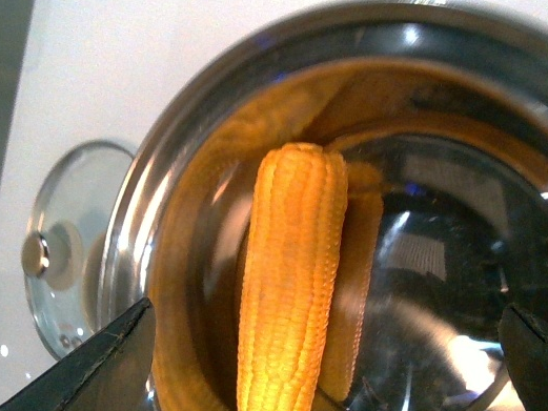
Judging by eye, the spot at (339, 204) is 213 millimeters from the camera.
Taking depth into account, the spot at (219, 94) and the spot at (94, 371) are 150 millimeters apart.
In camera coordinates, the spot at (352, 272) has a depth of 231 millimeters.
Measured from the camera, the farther of the spot at (94, 371) and the spot at (258, 186) is the spot at (258, 186).
The distance between the camera and the spot at (219, 94) comes out to 201 millimeters.
